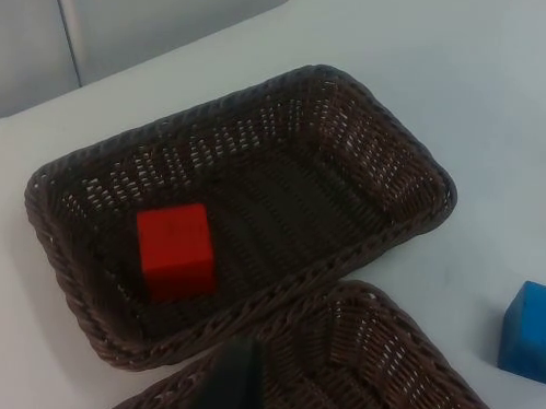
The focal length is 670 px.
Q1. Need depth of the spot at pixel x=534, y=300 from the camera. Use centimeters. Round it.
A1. Approximately 47 cm

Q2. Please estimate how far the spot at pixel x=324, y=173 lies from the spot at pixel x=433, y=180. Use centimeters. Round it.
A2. Approximately 11 cm

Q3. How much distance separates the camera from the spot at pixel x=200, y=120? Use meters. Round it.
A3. Approximately 0.55 m

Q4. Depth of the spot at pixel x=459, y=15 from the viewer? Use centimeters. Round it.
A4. Approximately 76 cm

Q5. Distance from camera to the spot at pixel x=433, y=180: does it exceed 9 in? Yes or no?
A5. Yes

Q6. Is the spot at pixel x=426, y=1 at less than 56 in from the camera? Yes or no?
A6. Yes

